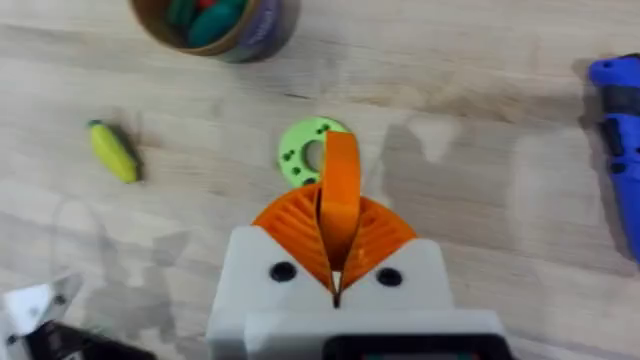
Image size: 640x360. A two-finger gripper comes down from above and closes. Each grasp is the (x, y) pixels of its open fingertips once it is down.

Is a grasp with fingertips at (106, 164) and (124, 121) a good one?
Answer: Yes

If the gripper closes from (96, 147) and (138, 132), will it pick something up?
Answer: Yes

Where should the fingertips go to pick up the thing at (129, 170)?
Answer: [[105, 173], [127, 114]]

